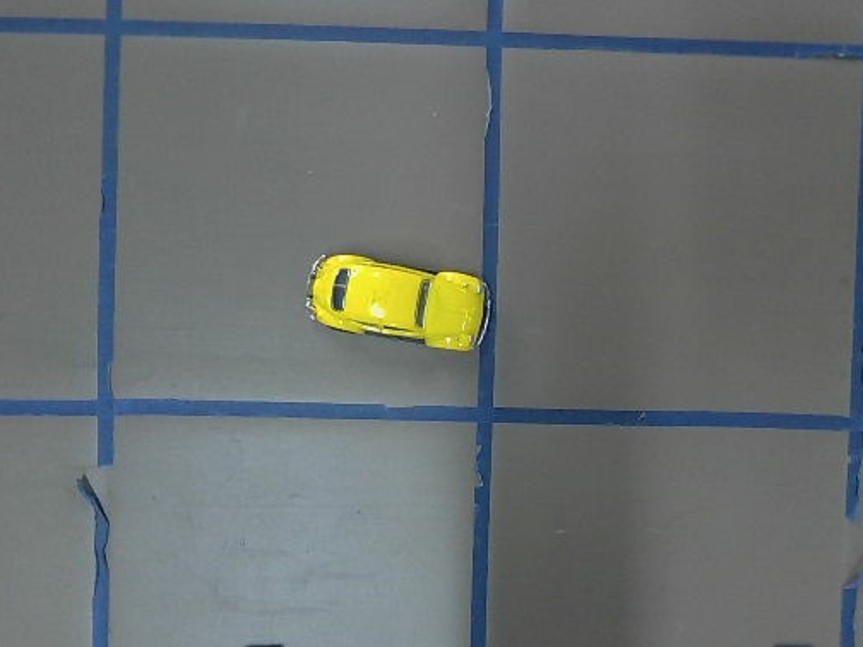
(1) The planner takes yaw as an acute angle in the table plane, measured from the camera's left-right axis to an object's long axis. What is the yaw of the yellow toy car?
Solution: 10°.
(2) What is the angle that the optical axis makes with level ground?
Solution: 88°.
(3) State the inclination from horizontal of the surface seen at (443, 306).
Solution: 7°.
